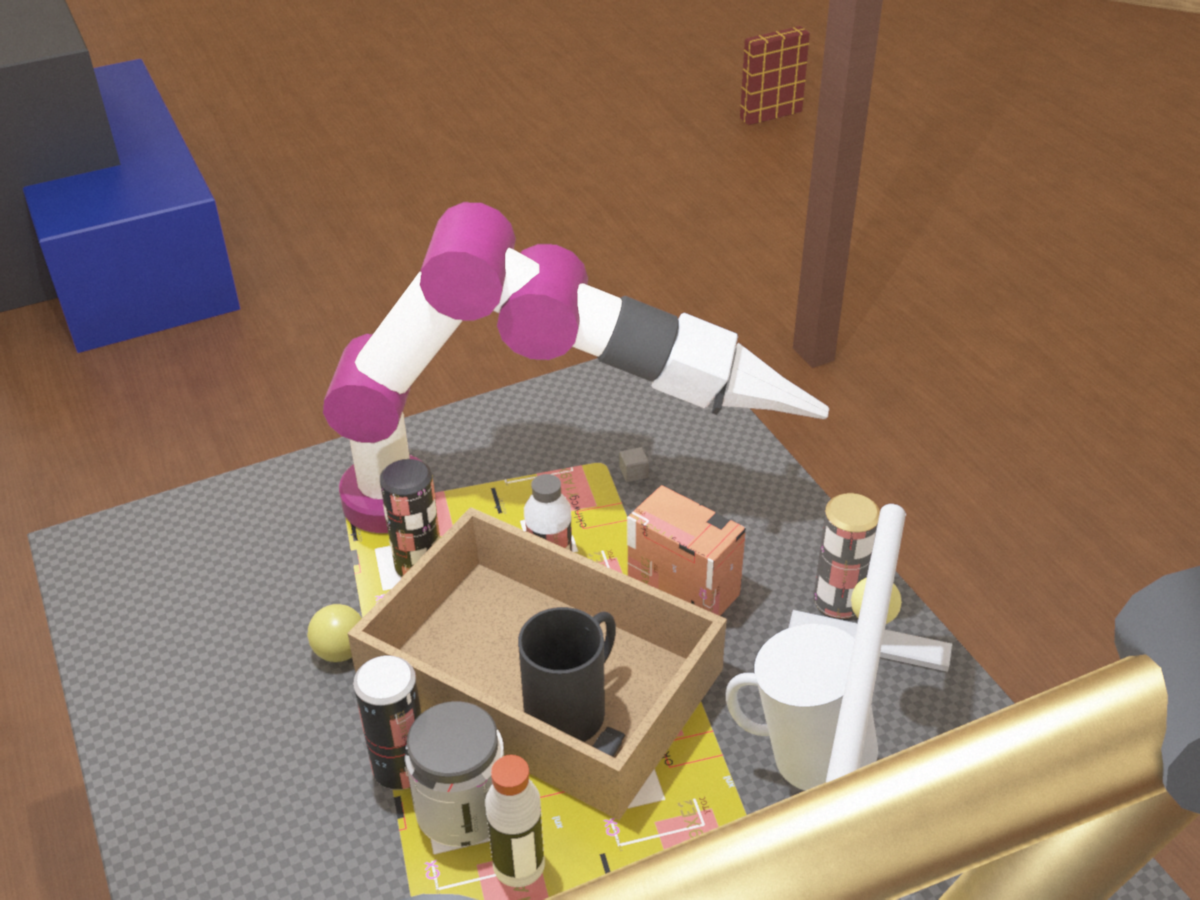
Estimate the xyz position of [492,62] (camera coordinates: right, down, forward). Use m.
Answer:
(-0.311, -1.120, 3.832)

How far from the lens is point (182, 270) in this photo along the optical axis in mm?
2805

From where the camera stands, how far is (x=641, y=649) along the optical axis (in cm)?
133.1

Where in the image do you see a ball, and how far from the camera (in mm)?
(332, 632), 1292 mm

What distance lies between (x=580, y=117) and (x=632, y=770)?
268.0cm

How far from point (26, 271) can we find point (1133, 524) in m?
2.33

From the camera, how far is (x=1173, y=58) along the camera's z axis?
380.0cm

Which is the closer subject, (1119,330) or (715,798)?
(715,798)

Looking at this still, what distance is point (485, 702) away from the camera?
1.20 meters

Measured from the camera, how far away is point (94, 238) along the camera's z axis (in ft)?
8.78

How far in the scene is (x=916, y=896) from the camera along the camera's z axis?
1.13m

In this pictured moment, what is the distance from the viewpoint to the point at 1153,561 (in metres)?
2.33

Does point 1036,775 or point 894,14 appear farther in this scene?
point 894,14

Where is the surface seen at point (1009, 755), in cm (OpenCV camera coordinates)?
(19.9, 14.9, 64.5)

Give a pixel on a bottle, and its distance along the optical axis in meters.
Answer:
[514, 823], 1.076 meters

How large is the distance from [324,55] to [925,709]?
3.16 meters

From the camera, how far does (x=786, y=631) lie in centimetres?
114.4

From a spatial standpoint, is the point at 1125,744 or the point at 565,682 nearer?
the point at 1125,744

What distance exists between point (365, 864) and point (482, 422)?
598mm
